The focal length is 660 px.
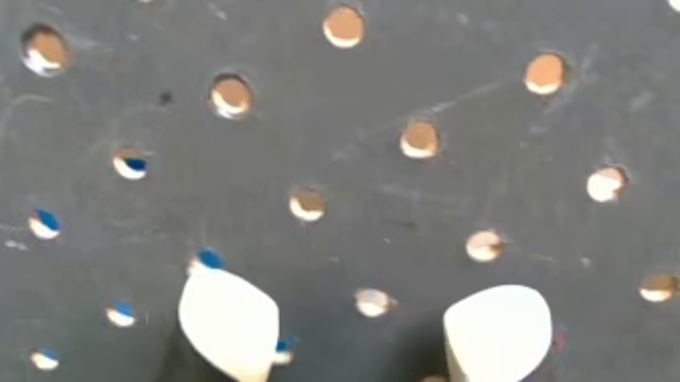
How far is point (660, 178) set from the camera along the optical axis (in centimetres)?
8.9

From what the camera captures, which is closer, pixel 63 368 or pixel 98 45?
pixel 98 45

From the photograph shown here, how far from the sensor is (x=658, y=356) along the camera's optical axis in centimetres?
9.9

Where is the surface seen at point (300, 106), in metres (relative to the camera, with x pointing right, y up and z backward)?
(-0.005, 0.011, -0.089)

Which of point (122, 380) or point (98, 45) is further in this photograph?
point (122, 380)

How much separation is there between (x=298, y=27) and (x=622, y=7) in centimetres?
3.9

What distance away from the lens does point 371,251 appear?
0.314 feet

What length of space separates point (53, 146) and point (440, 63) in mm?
55

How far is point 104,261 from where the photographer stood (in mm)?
100

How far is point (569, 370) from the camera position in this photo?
3.98 inches

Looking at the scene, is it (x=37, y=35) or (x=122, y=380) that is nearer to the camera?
(x=37, y=35)

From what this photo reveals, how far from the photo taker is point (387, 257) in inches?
3.78

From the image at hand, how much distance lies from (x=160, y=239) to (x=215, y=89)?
25 mm

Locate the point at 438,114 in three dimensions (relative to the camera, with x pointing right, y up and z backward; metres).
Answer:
(0.013, 0.010, -0.088)

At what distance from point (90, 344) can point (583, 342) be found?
0.260 feet

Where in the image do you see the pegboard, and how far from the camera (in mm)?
[664, 91], 85 mm

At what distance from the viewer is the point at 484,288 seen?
9.7 centimetres

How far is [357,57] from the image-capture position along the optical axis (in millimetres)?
86
